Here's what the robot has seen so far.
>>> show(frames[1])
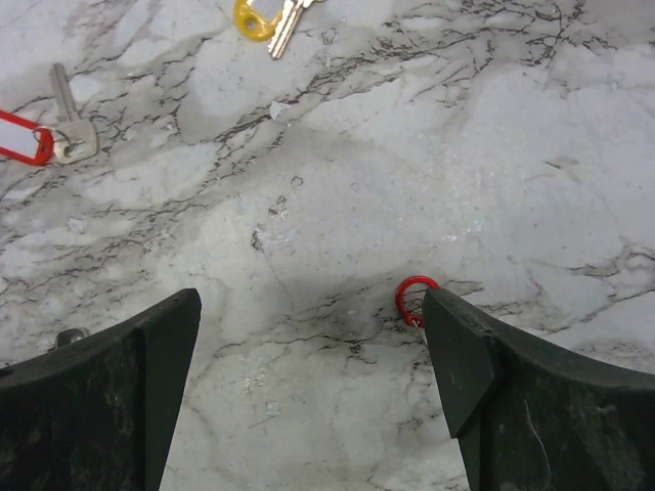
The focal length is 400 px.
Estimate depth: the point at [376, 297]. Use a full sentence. The point at [376, 297] is at a depth of 19.5 centimeters.
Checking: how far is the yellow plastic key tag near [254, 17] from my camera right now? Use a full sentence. The yellow plastic key tag near [254, 17] is at a depth of 19.3 centimeters.
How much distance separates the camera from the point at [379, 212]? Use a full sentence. Seen from the camera, the point at [379, 212] lies at a depth of 19.4 centimeters.
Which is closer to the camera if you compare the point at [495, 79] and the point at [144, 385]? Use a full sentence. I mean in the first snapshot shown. For the point at [495, 79] versus the point at [144, 385], closer to the camera is the point at [144, 385].
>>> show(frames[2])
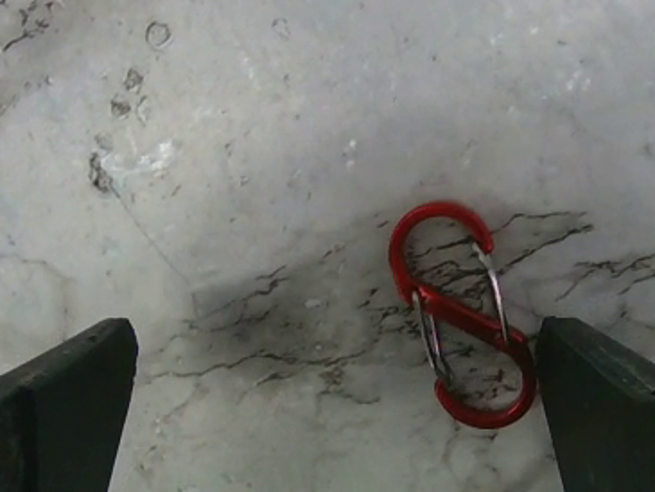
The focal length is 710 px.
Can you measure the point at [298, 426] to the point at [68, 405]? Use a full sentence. Measured point to point, the point at [298, 426] and the point at [68, 405] are 6.6 centimeters apart.
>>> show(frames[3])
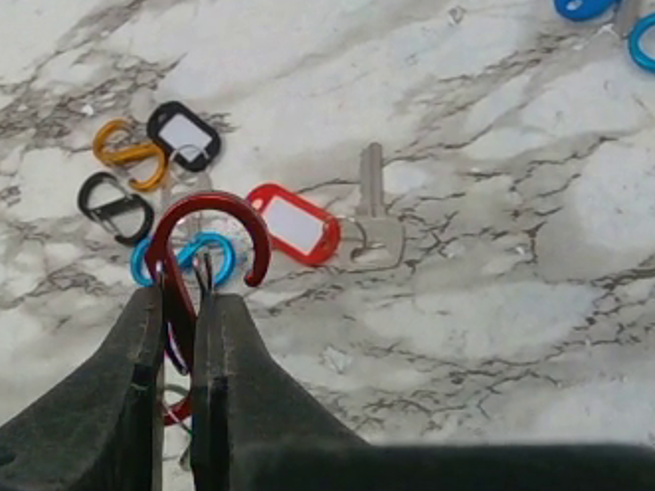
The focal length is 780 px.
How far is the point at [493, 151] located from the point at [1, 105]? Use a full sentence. Between the point at [493, 151] and the point at [1, 105], the distance is 27.2 centimeters.
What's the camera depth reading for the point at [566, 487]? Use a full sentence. From the viewpoint of this photo, the point at [566, 487] is 3.5 centimeters away.
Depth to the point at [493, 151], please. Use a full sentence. The distance between the lens and the point at [493, 151] is 28.8 centimeters.
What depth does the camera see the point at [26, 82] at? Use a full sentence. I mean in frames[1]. The camera depth at the point at [26, 82] is 21.3 centimeters.
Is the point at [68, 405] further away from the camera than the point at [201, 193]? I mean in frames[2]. no
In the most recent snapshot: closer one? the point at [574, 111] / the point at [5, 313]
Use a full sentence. Checking the point at [574, 111] against the point at [5, 313], the one with less depth is the point at [574, 111].
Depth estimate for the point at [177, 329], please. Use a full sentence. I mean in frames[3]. Relative to the camera, the point at [177, 329] sits at a depth of 13.8 centimeters.
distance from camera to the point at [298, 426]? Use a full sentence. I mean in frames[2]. Relative to the camera, the point at [298, 426] sits at a depth of 17.0 centimeters.
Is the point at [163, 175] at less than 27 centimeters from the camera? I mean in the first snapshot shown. yes
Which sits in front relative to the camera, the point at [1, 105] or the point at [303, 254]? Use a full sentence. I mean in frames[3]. Of the point at [1, 105] and the point at [303, 254], the one in front from the camera's view is the point at [303, 254].
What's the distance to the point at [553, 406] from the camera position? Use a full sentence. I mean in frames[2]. The point at [553, 406] has a depth from the camera of 13.8 centimeters.
